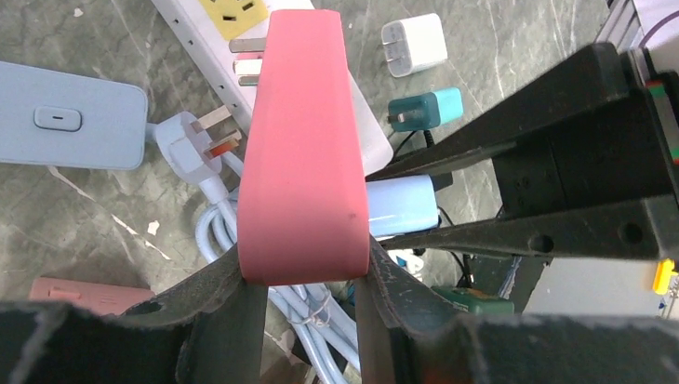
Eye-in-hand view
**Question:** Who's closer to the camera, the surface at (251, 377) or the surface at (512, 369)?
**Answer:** The surface at (512, 369).

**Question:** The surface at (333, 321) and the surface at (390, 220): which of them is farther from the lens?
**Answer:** The surface at (333, 321).

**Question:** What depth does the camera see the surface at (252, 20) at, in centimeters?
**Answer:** About 22.9 cm.

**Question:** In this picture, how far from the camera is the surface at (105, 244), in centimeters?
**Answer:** About 22.0 cm.

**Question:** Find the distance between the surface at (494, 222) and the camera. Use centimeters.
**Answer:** About 17.8 cm.

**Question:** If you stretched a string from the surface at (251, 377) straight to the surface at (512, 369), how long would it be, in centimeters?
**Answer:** About 9.4 cm.

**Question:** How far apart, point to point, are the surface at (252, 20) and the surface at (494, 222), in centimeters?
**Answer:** About 17.1 cm.

